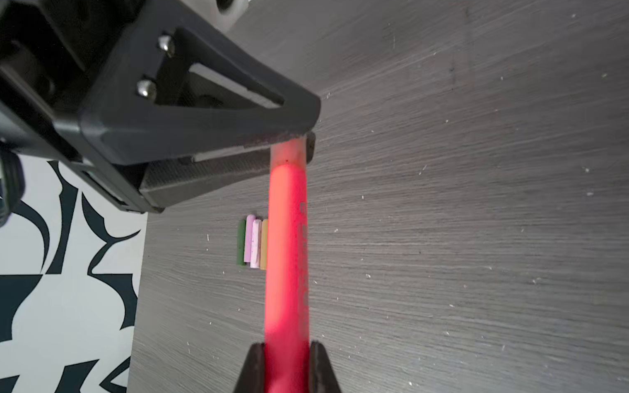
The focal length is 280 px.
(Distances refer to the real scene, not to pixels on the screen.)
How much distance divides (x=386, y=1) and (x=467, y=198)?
21.9cm

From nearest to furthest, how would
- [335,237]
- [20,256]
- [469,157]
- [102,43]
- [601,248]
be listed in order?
1. [102,43]
2. [601,248]
3. [469,157]
4. [335,237]
5. [20,256]

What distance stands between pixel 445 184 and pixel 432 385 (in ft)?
0.498

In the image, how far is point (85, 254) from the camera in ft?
1.800

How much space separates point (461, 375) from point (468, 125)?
18.3 centimetres

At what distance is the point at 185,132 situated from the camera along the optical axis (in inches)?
3.60

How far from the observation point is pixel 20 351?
473 mm

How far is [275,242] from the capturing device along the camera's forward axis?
94mm

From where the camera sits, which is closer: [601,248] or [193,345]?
[601,248]

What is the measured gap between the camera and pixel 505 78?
0.770 feet

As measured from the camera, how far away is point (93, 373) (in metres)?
0.556

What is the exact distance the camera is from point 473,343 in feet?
0.715

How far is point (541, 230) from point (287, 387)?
0.211 meters

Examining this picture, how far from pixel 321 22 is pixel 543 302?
1.178ft

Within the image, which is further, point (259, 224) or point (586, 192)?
point (259, 224)

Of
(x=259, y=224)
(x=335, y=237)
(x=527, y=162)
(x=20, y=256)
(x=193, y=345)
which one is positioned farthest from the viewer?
(x=20, y=256)

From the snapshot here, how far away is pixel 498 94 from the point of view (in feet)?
0.774

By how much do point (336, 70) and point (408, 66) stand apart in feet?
0.295

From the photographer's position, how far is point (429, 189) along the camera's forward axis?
0.255 m

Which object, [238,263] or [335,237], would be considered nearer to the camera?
[335,237]

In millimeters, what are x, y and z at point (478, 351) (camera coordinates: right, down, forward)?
(119, 107, 216)

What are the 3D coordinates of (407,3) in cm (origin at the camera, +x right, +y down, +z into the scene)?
(9.4, -18.5, 29.9)

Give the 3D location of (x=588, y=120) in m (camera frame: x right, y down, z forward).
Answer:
(0.180, -0.047, 0.202)
